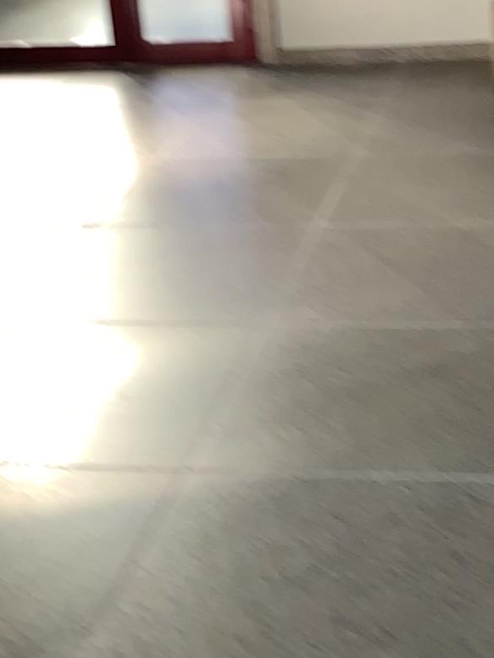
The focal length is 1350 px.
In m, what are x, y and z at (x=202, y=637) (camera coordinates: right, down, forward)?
(-0.07, 0.49, 2.21)

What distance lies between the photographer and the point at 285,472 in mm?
2658

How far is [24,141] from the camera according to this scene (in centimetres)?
489

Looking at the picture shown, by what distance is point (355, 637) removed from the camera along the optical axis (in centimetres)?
217

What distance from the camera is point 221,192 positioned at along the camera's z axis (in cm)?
420

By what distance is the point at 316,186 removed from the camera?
417cm

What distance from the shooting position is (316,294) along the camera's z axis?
3413 mm

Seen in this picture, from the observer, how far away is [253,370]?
3.07 metres

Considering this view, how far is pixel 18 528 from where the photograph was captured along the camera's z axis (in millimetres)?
2557

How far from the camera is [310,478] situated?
8.62 ft
